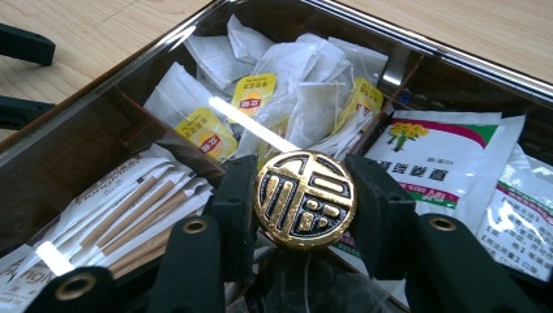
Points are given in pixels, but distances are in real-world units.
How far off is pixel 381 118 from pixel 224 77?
100mm

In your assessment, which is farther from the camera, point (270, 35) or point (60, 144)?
point (270, 35)

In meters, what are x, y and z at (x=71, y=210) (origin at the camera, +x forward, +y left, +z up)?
(0.151, 0.110, -0.029)

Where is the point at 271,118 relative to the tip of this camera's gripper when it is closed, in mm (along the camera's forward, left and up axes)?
(33, 11, 26)

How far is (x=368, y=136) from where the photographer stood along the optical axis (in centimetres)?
16.0

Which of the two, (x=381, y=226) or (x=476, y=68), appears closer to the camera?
(x=381, y=226)

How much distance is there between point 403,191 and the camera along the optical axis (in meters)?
0.075

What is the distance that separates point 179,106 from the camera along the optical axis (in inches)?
6.49

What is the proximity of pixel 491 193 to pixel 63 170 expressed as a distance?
8.40 inches

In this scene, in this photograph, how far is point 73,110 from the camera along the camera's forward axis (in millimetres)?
143

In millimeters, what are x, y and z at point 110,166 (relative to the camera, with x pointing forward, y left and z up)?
(178, 105, -6)

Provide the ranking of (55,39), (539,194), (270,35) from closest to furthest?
(539,194), (270,35), (55,39)

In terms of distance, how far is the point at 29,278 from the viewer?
0.415 ft

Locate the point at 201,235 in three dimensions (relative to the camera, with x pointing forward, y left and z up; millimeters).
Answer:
(65, 17, -18)

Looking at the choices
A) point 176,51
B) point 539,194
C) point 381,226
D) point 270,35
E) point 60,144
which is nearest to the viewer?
point 381,226

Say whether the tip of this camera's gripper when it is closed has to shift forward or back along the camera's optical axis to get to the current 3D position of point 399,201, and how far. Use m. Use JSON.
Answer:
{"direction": "back", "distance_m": 0.042}

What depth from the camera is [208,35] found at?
183 mm

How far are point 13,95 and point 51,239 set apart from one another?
0.162m

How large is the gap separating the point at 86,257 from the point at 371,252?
0.400 feet

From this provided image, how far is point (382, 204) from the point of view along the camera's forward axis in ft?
0.237

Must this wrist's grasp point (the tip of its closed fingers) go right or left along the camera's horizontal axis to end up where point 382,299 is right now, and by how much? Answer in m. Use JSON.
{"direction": "right", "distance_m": 0.029}

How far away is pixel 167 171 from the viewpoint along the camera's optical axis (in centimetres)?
14.8

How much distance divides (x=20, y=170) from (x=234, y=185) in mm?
126

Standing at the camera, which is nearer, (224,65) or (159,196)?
(159,196)

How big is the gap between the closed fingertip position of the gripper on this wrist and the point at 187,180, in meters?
0.064

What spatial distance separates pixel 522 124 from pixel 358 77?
87 mm

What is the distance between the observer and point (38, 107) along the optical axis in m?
0.193
